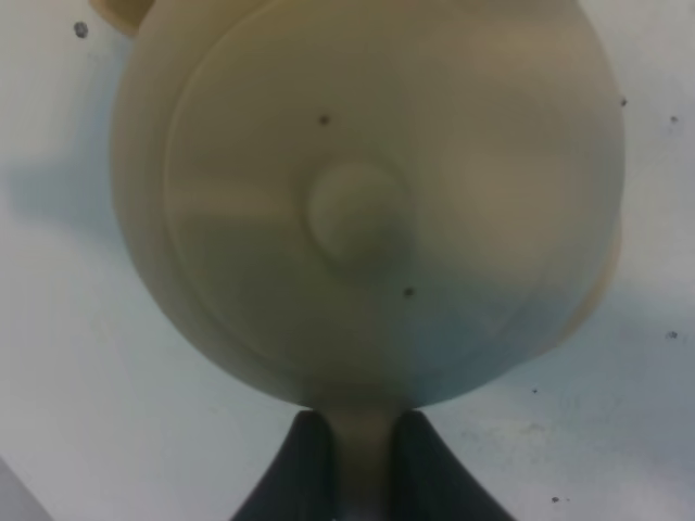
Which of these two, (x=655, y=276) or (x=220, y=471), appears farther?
(x=220, y=471)

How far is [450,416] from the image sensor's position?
25.3 cm

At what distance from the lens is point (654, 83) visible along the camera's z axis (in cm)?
17.4

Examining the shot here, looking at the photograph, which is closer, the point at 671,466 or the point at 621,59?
the point at 621,59

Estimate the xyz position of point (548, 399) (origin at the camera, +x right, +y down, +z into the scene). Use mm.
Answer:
(72, 51, 236)

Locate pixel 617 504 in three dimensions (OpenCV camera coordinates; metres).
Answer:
(0.102, 0.093, 0.251)

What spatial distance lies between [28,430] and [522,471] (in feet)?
0.72

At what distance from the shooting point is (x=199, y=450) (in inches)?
11.12

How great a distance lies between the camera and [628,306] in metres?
0.21

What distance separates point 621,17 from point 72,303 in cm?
21.6

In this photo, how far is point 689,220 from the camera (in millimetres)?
191

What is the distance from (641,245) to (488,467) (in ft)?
0.36

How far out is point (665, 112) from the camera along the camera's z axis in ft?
0.58

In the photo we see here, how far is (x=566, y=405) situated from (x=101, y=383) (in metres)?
0.19

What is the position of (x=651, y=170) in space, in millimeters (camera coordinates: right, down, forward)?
(84, -24, 184)

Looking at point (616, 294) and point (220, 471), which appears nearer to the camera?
point (616, 294)

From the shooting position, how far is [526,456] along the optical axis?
0.25 meters

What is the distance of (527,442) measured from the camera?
248 millimetres

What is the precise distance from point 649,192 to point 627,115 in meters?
0.02

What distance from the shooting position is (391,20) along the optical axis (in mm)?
96

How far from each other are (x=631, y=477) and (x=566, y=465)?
0.076 feet
